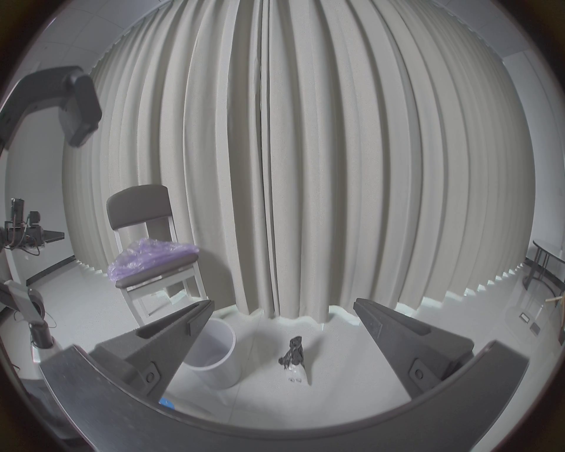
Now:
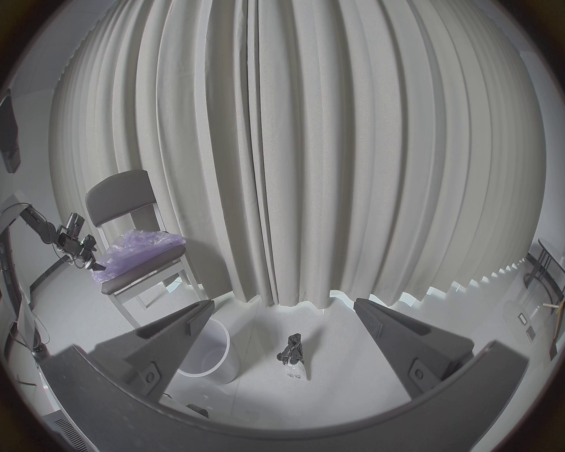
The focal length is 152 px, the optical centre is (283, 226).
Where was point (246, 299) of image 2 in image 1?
[249, 312]
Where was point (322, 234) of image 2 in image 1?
[320, 247]
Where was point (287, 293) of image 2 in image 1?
[288, 305]
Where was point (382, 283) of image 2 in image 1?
[377, 294]
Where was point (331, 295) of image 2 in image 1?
[330, 310]
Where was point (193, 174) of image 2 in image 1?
[210, 193]
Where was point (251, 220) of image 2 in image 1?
[259, 233]
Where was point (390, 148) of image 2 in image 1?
[375, 173]
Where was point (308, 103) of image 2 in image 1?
[308, 139]
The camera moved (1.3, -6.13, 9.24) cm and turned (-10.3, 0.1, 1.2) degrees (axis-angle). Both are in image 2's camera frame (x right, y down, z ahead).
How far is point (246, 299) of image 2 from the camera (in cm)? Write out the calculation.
Match in image 1: (249, 312)
Lens distortion: too large to triangulate
Estimated depth ≈ 77.6 cm
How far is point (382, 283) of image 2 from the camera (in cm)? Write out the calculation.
Match in image 1: (377, 294)
Lens distortion: too large to triangulate
Estimated depth ≈ 65.9 cm
